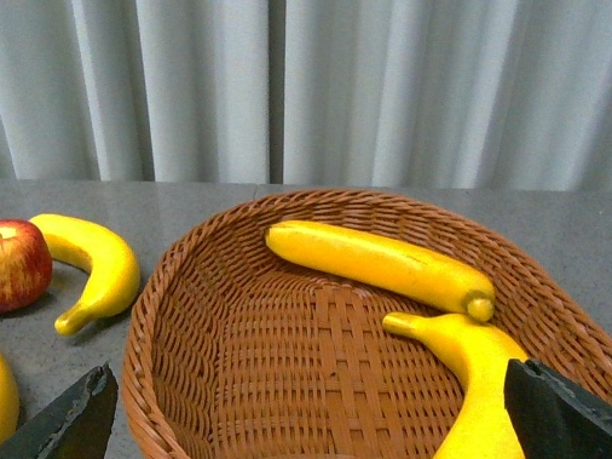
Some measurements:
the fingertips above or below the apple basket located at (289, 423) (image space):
above
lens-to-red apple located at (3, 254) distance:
35.6 centimetres
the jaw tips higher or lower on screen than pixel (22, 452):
higher
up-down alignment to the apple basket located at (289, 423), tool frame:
14.4 centimetres down
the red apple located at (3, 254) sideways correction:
19.8 centimetres to the left
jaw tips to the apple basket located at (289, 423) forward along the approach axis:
11.6 centimetres
